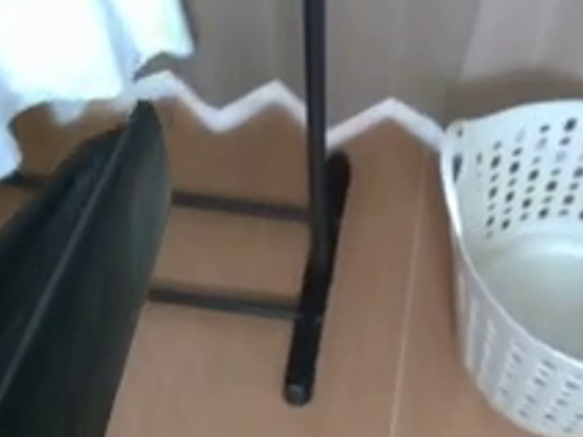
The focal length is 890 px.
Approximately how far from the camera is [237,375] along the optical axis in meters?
1.23

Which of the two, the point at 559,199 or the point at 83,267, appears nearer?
the point at 83,267

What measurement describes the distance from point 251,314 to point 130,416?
20.5 centimetres

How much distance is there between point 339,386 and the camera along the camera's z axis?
47.77 inches

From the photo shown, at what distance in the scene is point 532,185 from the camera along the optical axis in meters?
1.19

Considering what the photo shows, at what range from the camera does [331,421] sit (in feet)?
3.88

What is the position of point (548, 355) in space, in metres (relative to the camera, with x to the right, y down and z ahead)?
(0.276, 0.146, 0.926)

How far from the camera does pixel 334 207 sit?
1347mm

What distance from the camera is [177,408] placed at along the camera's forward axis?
1.20m

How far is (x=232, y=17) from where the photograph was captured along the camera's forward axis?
1.31 metres

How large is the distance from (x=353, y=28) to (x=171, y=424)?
594 millimetres

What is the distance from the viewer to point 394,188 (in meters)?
1.40

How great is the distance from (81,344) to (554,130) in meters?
1.06

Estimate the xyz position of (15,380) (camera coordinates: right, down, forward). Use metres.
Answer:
(-0.029, 0.017, 0.101)

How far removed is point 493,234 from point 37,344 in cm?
118.0

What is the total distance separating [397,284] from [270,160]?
292 mm

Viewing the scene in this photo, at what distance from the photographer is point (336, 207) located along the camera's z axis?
135.3 centimetres

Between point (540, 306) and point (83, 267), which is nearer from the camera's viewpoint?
point (83, 267)

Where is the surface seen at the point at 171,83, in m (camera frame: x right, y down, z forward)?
(-0.183, -0.218, 1.466)
